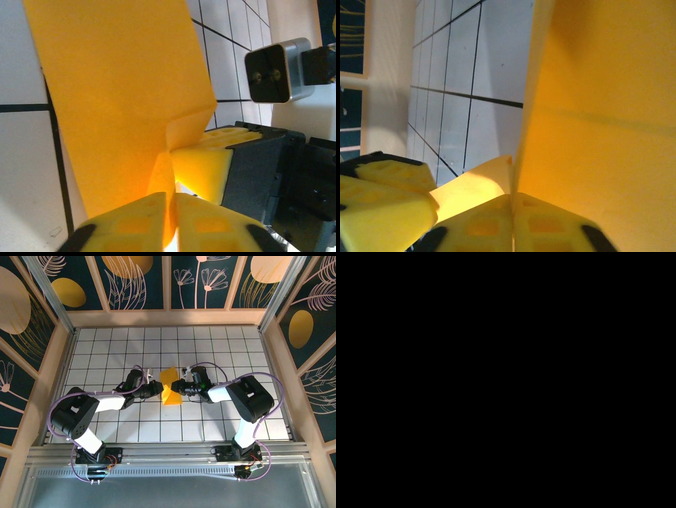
what is distance of the paper at [120, 94] to the camera
Answer: Somewhere near 14.7 cm.
Depth to point [237, 223], please.
Answer: Roughly 6.6 cm from the viewpoint.
How far away from the viewer does point [78, 215] sit?
Answer: It's 12.5 cm away.
Depth to point [99, 141], please.
Answer: It's about 13.7 cm away.
So which is further, point [69, 11] or point [187, 201]?
Answer: Looks like point [69, 11].
How far is point [289, 10] from where the picture was taken?
Answer: Point [289, 10] sits about 59.2 cm away.
What's the depth of point [87, 163] in this frame?
Answer: Approximately 13.1 cm.
